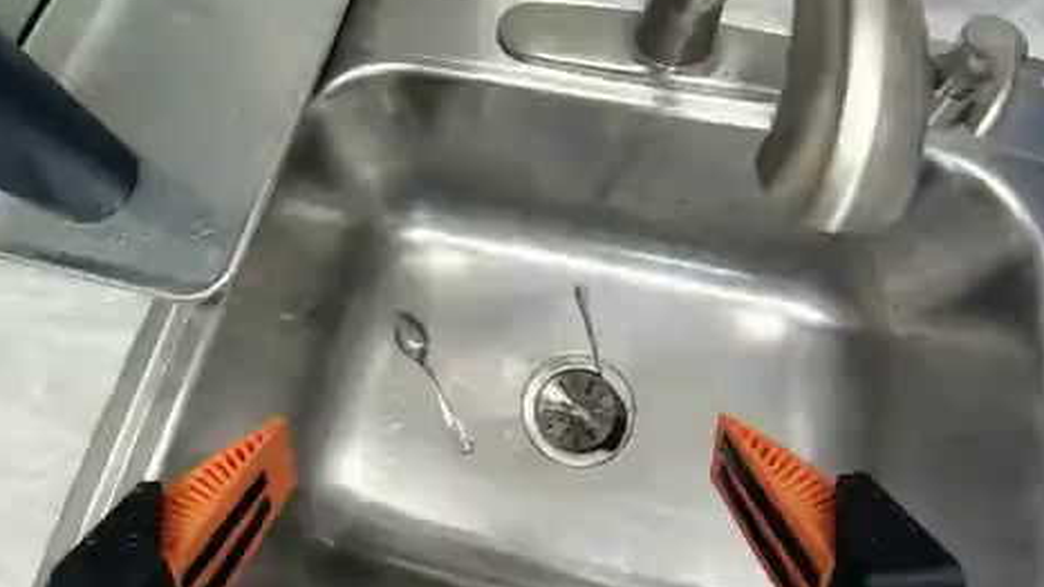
Question: distance from camera to the drain? Round it.
Answer: 54 cm

Question: Is the width of the drain above 5 cm?
Answer: Yes

Question: In terms of depth, which comes first from the camera: the faucet or the small metal spoon near (411, 332)?
Answer: The faucet

Question: The tray is how far from the camera? Round it.
Answer: 44 cm

